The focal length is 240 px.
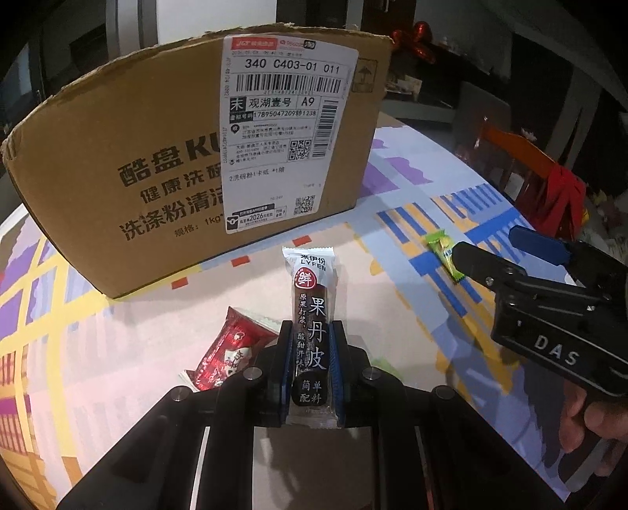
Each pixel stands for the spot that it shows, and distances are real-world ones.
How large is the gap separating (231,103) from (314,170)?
0.076 meters

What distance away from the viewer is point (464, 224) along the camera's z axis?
0.221m

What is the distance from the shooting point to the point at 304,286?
125mm

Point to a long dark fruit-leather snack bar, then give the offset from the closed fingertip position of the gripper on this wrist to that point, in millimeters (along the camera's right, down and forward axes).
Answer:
(311,314), offset (0, -12, -15)

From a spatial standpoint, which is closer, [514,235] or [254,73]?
[254,73]

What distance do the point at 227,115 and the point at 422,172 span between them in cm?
26.3

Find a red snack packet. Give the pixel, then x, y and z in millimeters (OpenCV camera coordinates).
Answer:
(231, 349), at (-42, 44, 118)

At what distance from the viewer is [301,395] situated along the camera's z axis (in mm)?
90

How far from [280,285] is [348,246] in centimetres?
6.4

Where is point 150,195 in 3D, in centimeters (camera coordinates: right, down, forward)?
(-8.8, -3.9, 10.6)

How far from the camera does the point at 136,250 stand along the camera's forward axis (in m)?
0.126

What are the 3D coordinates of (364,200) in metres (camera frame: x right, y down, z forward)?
(0.052, -0.065, 0.226)

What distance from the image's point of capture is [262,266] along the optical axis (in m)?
0.174

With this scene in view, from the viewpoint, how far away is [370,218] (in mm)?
211

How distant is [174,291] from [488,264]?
0.661 ft

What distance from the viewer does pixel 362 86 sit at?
11.5 cm

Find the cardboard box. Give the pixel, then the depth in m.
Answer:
(156, 165), 0.096 m

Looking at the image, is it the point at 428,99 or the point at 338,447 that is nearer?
the point at 338,447

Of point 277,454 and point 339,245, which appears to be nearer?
point 277,454

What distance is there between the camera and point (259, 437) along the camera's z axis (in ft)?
0.350
